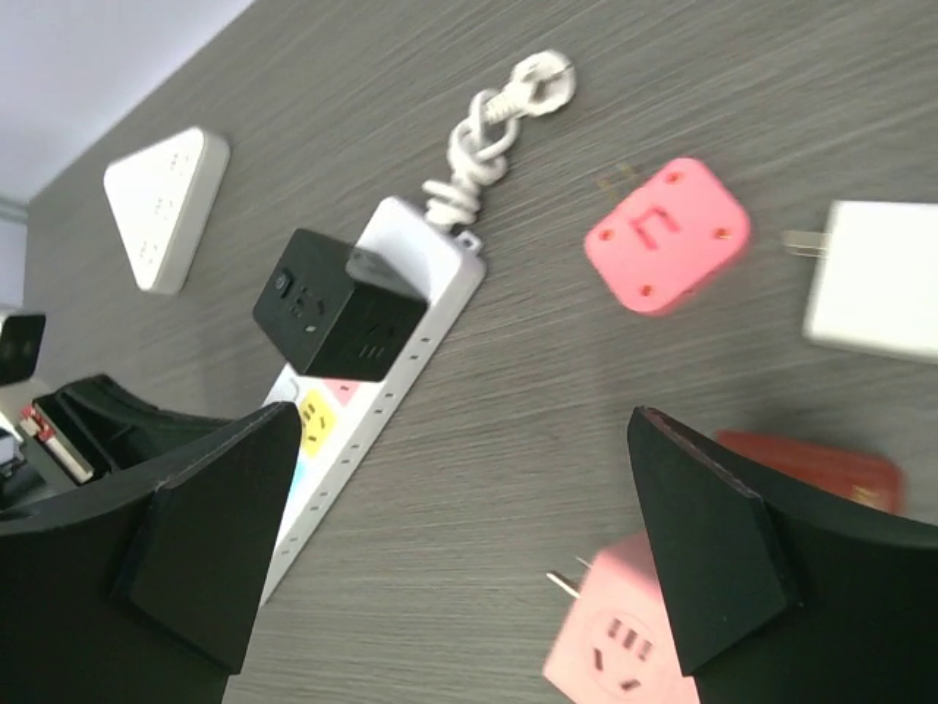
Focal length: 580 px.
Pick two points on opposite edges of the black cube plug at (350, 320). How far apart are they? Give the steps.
Actual size ≈ 7.9 cm
Edges: (271, 277), (402, 349)
Apparent size = √((402 − 271)² + (349 − 277)²) = 149 px
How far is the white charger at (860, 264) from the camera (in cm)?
21.2
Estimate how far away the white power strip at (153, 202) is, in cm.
51.7
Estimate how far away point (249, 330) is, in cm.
46.3
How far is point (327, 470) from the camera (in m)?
0.355
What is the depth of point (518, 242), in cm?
32.7
